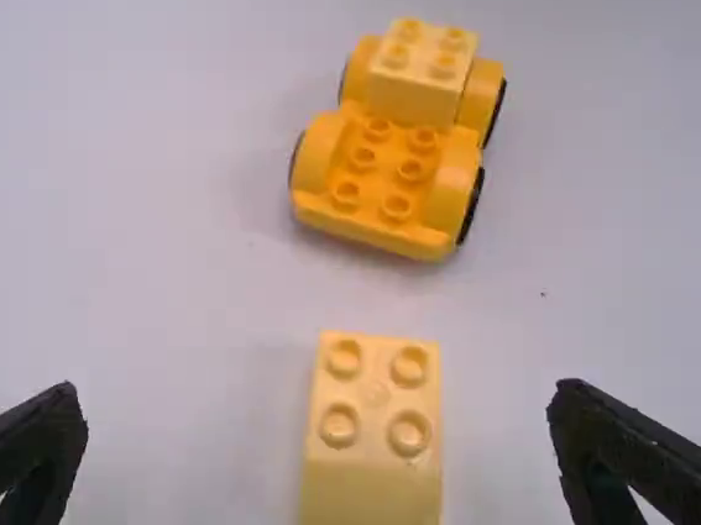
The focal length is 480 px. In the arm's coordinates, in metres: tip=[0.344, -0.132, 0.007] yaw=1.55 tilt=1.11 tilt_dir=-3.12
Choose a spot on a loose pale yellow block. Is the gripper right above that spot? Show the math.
Loose pale yellow block: at (373, 476)
Where the gripper would land: (326, 436)
Offset right in the picture ≈ 0.010 m
Offset up in the picture ≈ -0.009 m
Picture right, in the arm's axes = (cos(yaw), sin(yaw)) = (cos(1.55), sin(1.55)) = (0.021, 1.000)
Picture up, in the arm's axes = (-sin(yaw), cos(yaw)) = (-1.000, 0.021)
Move = offset right * picture right + offset up * picture up = 0.010 * (0.021, 1.000) + (-0.009) * (-1.000, 0.021) = (0.009, 0.010) m
New position = tip + move = (0.344, -0.132) + (0.009, 0.010) = (0.353, -0.122) m
Length of the move = sqrt(0.009^2 + 0.010^2) = 0.013 m
Lined up (within 0.02 m)? 0.013 < 0.02, so yes
